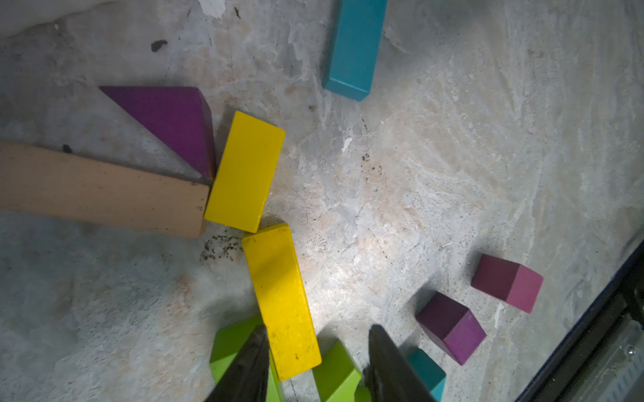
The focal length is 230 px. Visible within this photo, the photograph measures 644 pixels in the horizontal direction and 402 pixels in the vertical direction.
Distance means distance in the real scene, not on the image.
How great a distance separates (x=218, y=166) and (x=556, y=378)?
374mm

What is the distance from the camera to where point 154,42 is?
0.128 meters

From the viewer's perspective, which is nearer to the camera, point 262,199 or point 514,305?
point 262,199

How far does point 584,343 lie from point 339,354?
0.287 m

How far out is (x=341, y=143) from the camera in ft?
0.525

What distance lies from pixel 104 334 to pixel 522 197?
330 mm

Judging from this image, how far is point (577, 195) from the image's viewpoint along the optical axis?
227 millimetres

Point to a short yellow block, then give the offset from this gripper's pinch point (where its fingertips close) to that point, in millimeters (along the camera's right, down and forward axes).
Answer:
(244, 170), offset (-43, -69, 35)

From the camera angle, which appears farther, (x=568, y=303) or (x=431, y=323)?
(x=568, y=303)

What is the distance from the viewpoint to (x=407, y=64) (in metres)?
0.169

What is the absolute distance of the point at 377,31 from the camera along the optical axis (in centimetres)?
14.6

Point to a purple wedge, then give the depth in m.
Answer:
[170, 118], 0.106 m

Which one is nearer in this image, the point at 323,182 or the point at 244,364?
the point at 244,364

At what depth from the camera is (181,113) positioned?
107mm

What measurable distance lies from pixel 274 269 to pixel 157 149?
0.095 meters

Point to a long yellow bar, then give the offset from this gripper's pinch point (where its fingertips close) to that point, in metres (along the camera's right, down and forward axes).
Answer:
(282, 298), offset (-0.022, 0.004, 0.045)

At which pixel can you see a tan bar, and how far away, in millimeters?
(101,188), 114 millimeters

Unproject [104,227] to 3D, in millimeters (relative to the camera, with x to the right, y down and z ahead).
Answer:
(-120, 12, 128)

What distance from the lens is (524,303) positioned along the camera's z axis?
0.174 meters

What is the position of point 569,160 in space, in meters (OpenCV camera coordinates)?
(0.246, -0.041, 0.221)

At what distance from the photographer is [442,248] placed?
188 mm
